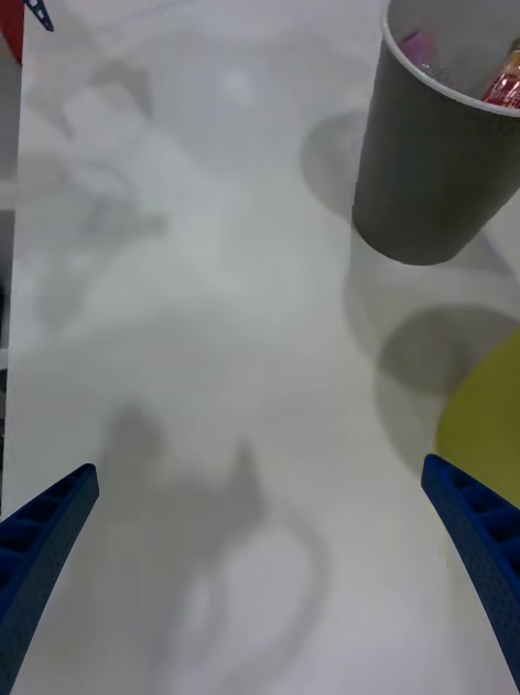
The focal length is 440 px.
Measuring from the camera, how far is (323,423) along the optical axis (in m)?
0.45

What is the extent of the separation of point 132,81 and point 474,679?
0.82m

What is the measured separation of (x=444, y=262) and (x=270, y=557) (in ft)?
1.30

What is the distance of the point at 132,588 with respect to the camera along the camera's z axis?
1.207ft

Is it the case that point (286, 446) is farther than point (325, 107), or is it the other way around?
point (325, 107)

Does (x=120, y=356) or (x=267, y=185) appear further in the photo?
(x=267, y=185)

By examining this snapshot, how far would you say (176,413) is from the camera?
43.6 centimetres

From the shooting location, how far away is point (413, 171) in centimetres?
40.8

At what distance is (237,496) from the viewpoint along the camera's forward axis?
16.06 inches

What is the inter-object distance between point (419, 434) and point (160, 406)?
0.27m

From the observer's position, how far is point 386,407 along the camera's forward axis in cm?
45.5

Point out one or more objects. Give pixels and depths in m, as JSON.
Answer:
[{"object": "gray bin", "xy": [428, 159], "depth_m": 0.387}]

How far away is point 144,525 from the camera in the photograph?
0.39 metres

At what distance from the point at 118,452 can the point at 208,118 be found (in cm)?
47.9

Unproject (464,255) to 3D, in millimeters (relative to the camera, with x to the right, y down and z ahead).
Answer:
(256, -115, 542)

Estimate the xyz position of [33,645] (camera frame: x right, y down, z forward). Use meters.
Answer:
(-0.184, 0.243, 0.346)

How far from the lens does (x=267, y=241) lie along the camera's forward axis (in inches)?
21.07
